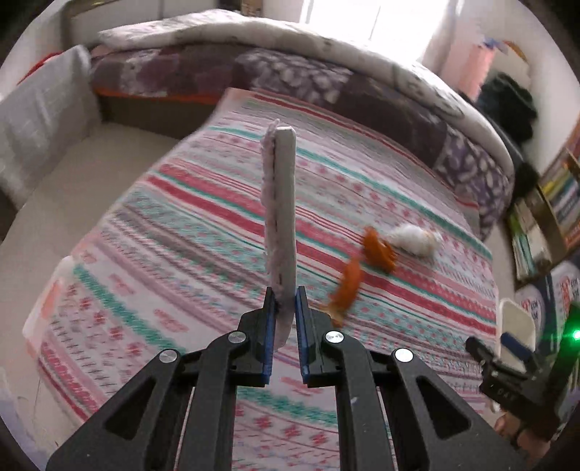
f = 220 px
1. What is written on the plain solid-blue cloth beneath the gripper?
The cloth is striped and patterned, not plain blue.
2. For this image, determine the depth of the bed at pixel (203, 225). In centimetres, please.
24.4
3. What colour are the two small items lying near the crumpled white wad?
Orange
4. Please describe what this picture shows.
A black gripper is positioned over a patterned cloth on which several small items lie, with a bed in the background and shelves at the right.
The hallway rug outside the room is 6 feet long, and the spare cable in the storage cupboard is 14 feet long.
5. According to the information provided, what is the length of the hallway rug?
6 feet
